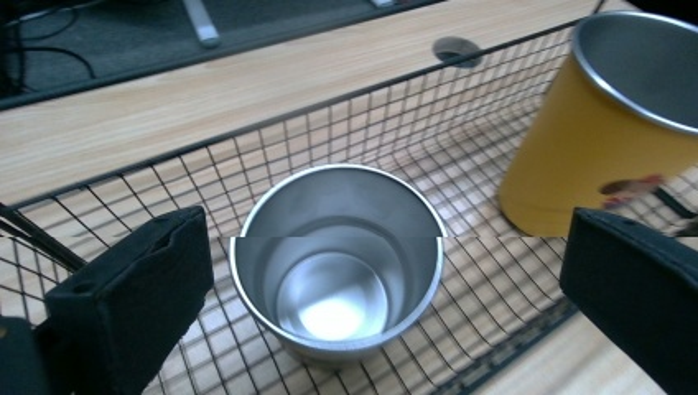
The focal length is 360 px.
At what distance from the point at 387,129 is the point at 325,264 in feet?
0.438

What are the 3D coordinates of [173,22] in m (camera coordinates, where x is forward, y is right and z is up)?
(1.404, -0.695, 0.696)

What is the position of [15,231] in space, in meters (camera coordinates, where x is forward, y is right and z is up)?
(0.150, -0.141, -0.014)

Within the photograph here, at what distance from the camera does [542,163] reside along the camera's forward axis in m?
0.192

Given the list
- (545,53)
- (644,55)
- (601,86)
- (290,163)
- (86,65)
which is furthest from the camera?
(86,65)

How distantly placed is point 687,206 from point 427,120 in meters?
0.199

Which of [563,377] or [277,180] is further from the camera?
[277,180]

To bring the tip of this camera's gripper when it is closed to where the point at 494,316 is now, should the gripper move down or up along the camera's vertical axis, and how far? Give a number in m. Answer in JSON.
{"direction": "down", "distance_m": 0.062}

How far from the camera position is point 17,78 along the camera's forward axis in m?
1.193

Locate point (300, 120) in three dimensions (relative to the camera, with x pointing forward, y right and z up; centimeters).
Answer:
(28.1, -3.8, 6.0)

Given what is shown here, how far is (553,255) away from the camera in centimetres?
23.1

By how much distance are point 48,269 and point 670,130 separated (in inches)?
12.28

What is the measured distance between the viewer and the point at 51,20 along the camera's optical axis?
1.365m

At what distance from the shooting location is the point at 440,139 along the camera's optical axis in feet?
0.914

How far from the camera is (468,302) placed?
0.211 meters

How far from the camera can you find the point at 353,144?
26.9 cm

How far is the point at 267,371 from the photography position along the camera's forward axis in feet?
0.604

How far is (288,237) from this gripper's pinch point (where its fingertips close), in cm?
6.8

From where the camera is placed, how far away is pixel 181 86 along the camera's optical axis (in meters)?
0.295

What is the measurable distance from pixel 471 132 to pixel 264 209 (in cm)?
20.3

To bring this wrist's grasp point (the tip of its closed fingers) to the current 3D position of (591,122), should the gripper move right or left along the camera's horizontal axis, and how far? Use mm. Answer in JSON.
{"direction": "right", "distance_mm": 97}

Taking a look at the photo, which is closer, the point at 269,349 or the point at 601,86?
the point at 601,86

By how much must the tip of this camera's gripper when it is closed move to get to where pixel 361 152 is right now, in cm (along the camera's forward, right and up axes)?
(15.3, -0.1, 4.1)

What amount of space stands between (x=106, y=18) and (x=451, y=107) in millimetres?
1635

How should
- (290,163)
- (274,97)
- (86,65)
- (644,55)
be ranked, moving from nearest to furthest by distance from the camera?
(644,55) < (290,163) < (274,97) < (86,65)

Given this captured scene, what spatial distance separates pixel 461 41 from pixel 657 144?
249 mm

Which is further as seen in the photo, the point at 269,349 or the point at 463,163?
the point at 463,163
